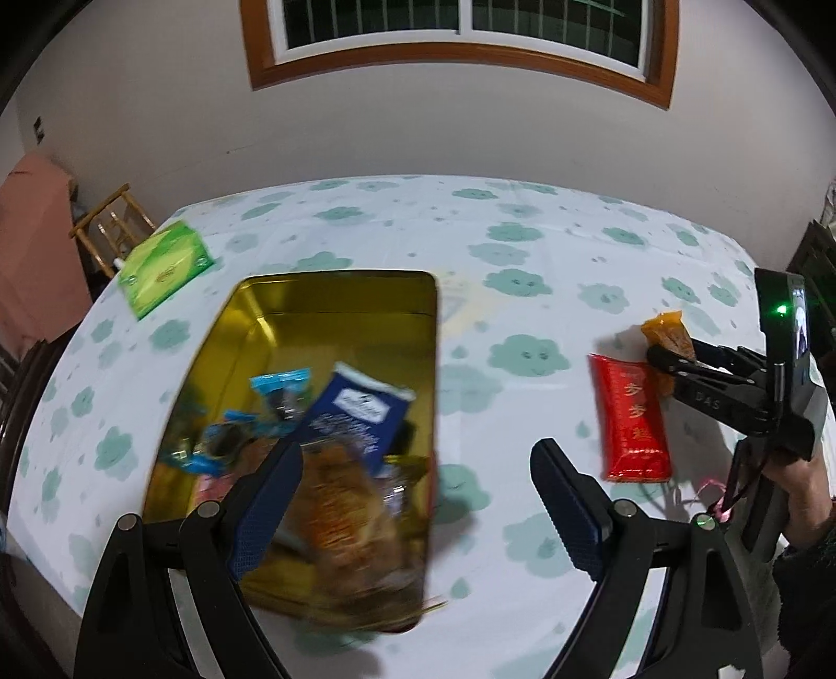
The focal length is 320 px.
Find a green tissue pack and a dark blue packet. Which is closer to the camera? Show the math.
Green tissue pack: at (163, 262), depth ≈ 30.3 cm
Dark blue packet: at (361, 409), depth ≈ 18.8 cm
Depths: 18.8 < 30.3
Closer: dark blue packet
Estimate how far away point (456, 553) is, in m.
0.165
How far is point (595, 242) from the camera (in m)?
0.361
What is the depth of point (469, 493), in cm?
18.9
